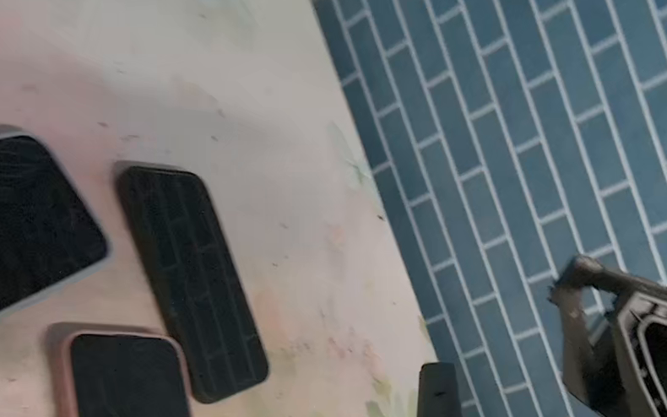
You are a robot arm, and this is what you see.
The camera sees the spot at pixel (130,246) at a depth of 386 mm.
From where the picture was taken, the spot at pixel (56,217) is about 339 mm away.
Looking through the camera, the spot at pixel (39,72) is about 393 mm away.
